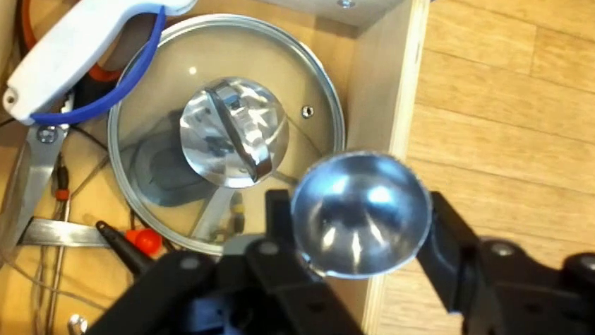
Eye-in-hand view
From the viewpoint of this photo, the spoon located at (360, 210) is 0.5 ft away.
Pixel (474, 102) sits 4.4 ft from the camera.
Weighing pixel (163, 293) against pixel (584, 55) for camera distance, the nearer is pixel (163, 293).
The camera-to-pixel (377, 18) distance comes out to 1.2 ft.
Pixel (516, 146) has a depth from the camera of 4.5 ft.
